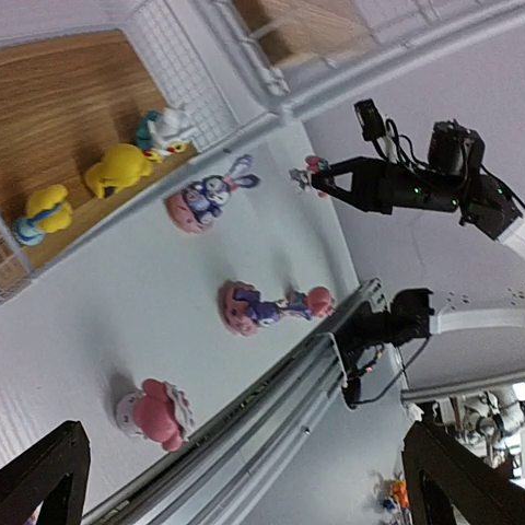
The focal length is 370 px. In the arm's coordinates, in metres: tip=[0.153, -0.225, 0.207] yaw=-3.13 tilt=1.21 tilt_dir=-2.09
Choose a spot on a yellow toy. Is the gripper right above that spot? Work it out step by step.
Yellow toy: pixel (123, 166)
Spot straight below the gripper: (5, 419)
Gap right in the picture ~ 0.024 m
Gap up in the picture ~ 0.198 m
Picture right, in the arm's axes = (cos(yaw), sin(yaw)) = (cos(-3.13), sin(-3.13)) = (-1.000, -0.012)
Picture up, in the arm's axes = (-sin(yaw), cos(yaw)) = (0.012, -1.000)
Move = gap right * picture right + gap up * picture up = 0.024 * (-1.000, -0.012) + 0.198 * (0.012, -1.000) = (-0.022, -0.198) m
Target = tip + move = (0.153, -0.225) + (-0.022, -0.198) = (0.131, -0.423) m
Length of the move = sqrt((-0.022)**2 + (-0.198)**2) = 0.199 m
Lined up (within 0.02 m)? 0.199 >= 0.02, so no
